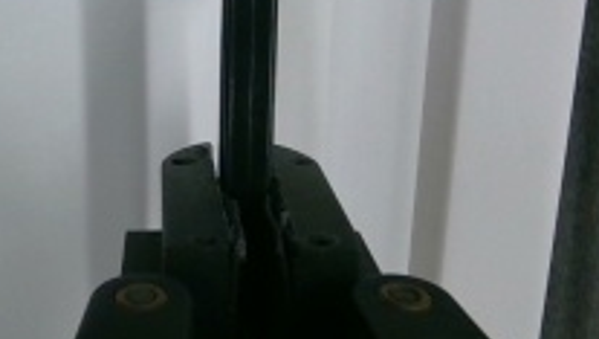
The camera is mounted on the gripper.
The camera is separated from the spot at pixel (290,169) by one hundred one millimetres.
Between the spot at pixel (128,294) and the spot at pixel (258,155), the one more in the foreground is the spot at pixel (128,294).
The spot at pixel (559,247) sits one thousand three hundred seventy-nine millimetres from the camera.
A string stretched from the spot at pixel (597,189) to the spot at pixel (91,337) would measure one thousand four hundred seventy-one millimetres.
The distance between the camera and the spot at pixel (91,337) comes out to sixty-two millimetres.
